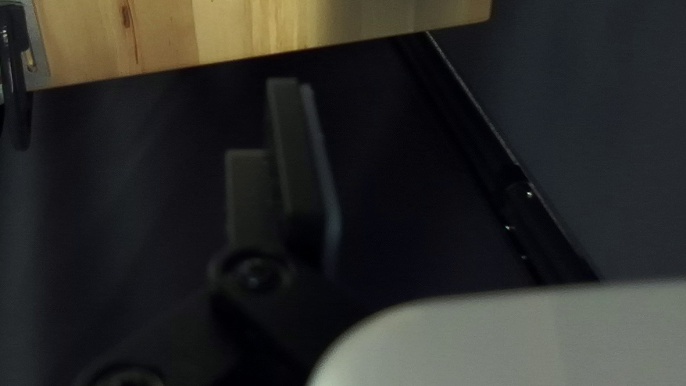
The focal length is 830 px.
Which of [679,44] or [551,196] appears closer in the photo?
[679,44]

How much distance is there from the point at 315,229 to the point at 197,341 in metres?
0.021

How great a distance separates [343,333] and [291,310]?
0.012 metres

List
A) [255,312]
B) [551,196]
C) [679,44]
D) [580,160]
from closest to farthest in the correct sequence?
1. [255,312]
2. [679,44]
3. [580,160]
4. [551,196]

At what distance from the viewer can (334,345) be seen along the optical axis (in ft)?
0.285

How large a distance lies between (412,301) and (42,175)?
330 mm

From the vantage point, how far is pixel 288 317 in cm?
9.8

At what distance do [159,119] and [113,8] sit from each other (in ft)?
0.940

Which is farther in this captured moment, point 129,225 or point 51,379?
point 129,225

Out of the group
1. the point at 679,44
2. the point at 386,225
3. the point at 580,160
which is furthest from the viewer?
the point at 386,225

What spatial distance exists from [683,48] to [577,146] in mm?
131

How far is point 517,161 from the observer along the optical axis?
697 millimetres

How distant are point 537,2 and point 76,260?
15.71 inches

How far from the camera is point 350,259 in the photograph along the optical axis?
2.258ft

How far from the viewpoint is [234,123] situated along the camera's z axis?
755mm

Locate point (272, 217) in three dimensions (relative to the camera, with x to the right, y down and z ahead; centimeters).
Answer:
(-1.0, 0.3, 11.8)

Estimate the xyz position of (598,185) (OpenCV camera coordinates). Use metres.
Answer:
(0.168, -0.006, 0.596)

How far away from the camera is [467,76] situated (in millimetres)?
744

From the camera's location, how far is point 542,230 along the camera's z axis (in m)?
0.659

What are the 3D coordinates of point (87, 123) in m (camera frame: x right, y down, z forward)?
(-0.237, -0.064, 0.746)

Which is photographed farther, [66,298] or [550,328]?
[66,298]

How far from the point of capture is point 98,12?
471 mm

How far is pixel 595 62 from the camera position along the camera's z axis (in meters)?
0.566
